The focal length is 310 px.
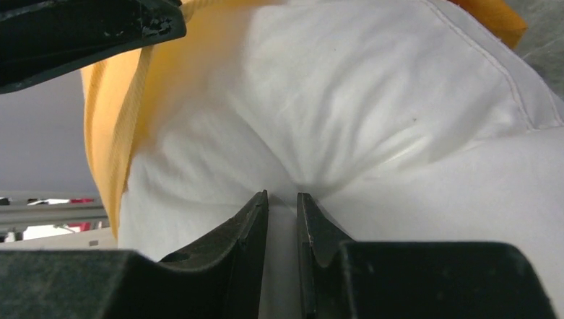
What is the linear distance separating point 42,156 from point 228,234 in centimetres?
63.0

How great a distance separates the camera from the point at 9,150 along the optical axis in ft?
1.770

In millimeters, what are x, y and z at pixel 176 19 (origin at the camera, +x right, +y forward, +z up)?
(-45, 134, 59)

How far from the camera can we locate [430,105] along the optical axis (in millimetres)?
121

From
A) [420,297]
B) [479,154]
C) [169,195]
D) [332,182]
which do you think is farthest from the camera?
[169,195]

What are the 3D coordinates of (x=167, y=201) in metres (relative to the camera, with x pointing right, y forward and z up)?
(-0.058, 0.162, -0.022)

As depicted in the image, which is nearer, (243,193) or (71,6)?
(71,6)

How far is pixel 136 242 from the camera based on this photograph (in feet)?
0.564

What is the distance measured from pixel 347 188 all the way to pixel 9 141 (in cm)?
61.7

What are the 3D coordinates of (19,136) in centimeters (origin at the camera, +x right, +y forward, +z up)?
(-42.8, 52.5, 3.8)

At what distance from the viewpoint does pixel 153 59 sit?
178mm

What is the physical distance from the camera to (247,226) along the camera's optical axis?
0.098m

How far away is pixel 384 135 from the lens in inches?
4.91

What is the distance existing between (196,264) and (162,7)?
0.360ft

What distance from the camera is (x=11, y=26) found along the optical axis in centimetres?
11.2

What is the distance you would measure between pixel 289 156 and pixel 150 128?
0.286 ft

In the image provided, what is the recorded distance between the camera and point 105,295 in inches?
1.22

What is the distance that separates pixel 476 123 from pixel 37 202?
0.795 meters

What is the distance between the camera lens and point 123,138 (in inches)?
7.14

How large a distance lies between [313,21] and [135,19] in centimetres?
8.1

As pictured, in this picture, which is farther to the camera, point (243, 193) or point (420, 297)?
point (243, 193)

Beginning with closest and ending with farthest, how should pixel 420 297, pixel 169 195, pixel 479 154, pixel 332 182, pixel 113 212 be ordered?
pixel 420 297 → pixel 479 154 → pixel 332 182 → pixel 169 195 → pixel 113 212

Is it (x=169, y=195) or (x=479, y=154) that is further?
(x=169, y=195)
